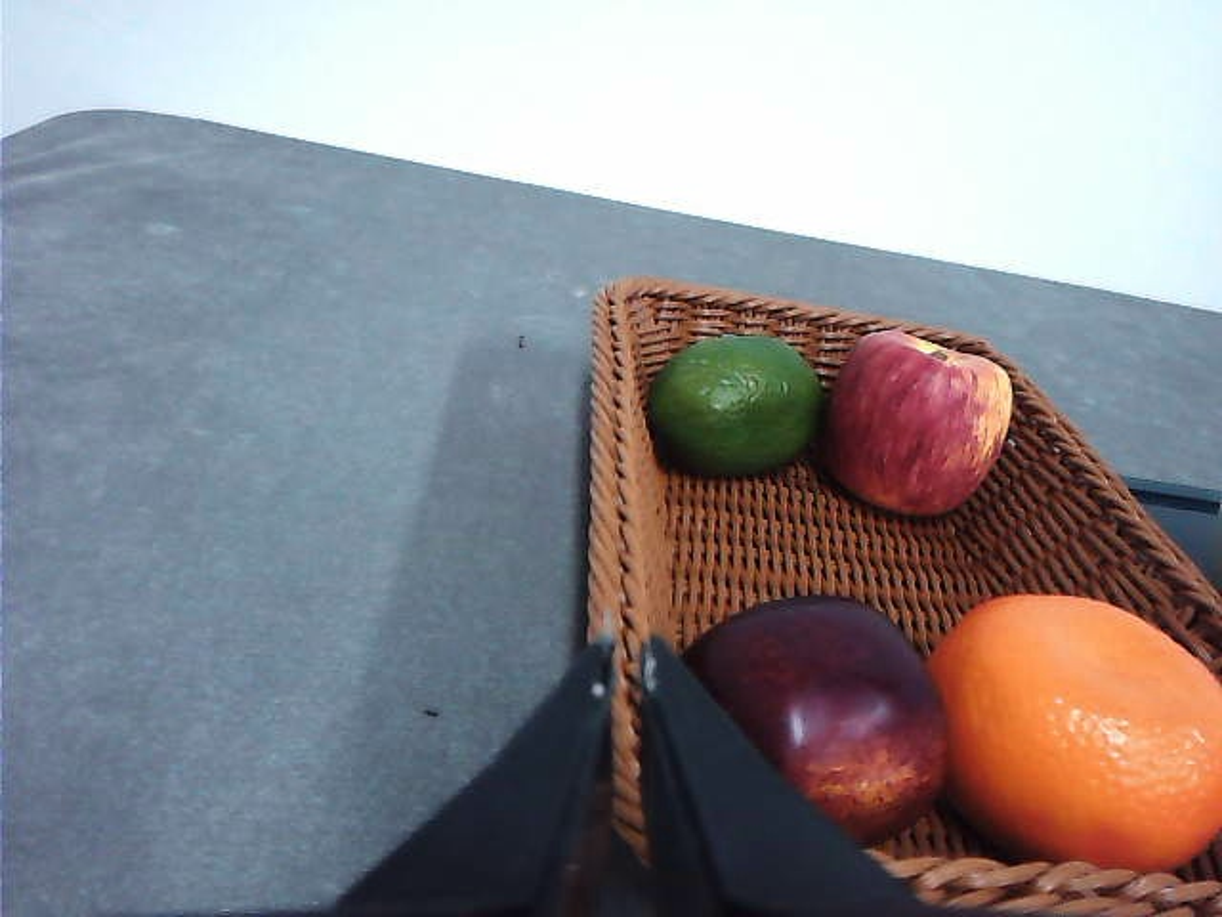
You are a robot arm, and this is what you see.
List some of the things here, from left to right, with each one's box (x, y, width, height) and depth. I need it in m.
brown wicker basket: [588, 279, 634, 638]; 0.318 m
red apple: [685, 596, 262, 246]; 0.196 m
red apple: [823, 331, 189, 185]; 0.332 m
orange fruit: [928, 596, 294, 275]; 0.207 m

